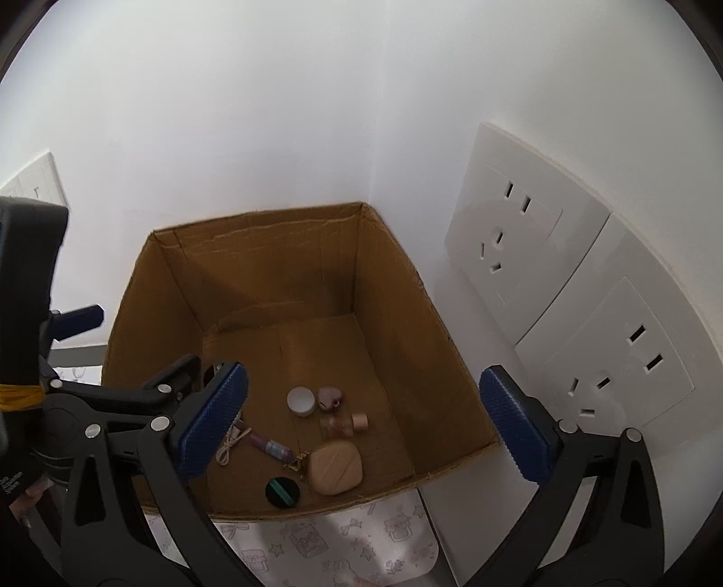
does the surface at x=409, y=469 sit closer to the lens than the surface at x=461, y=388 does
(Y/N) N
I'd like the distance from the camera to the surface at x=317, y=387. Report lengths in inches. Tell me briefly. Its depth is about 14.4 in.
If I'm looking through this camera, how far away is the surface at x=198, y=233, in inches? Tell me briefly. Close to 11.1 in.
